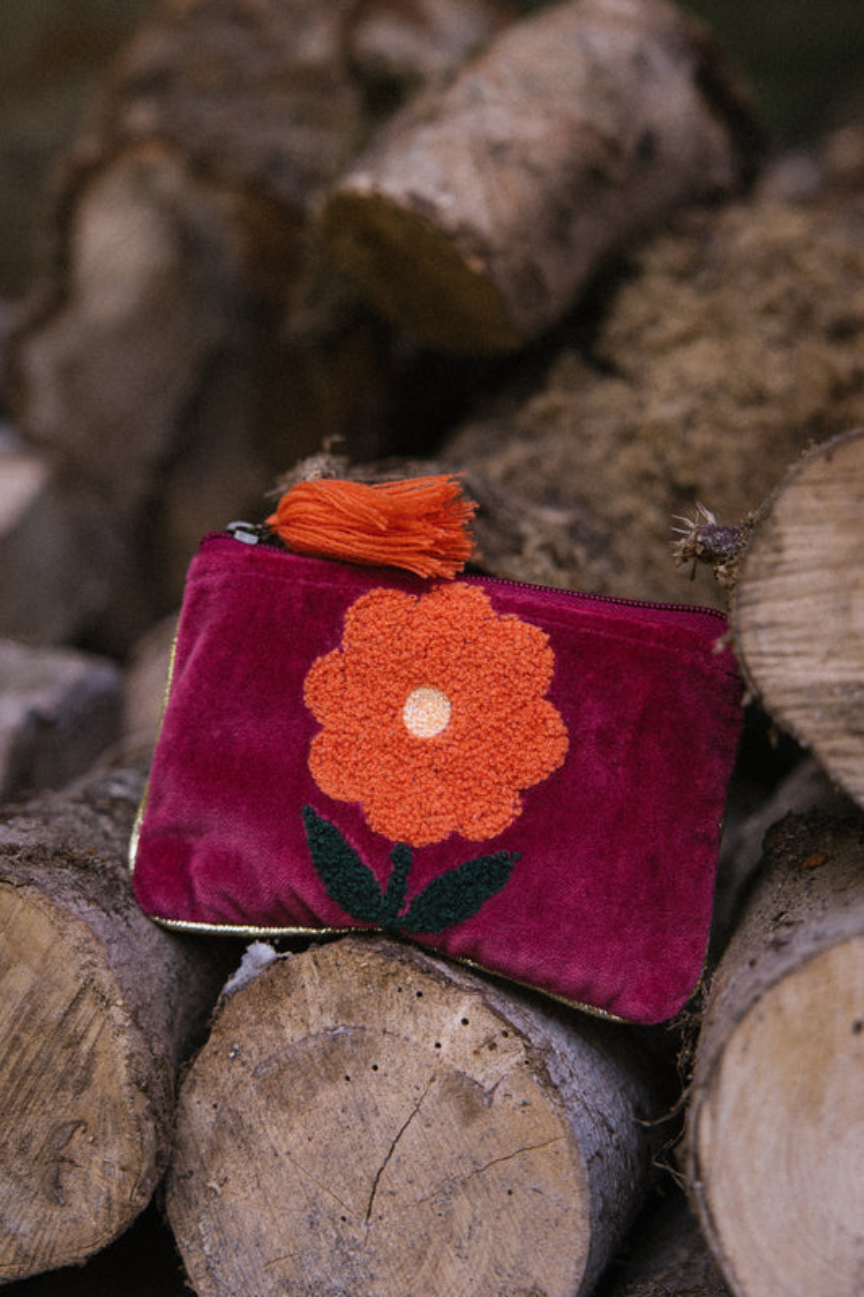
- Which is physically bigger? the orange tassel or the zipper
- the zipper
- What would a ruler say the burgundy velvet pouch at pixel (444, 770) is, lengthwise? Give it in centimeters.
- about 16.6 centimeters
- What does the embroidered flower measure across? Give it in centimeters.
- about 7.3 centimeters
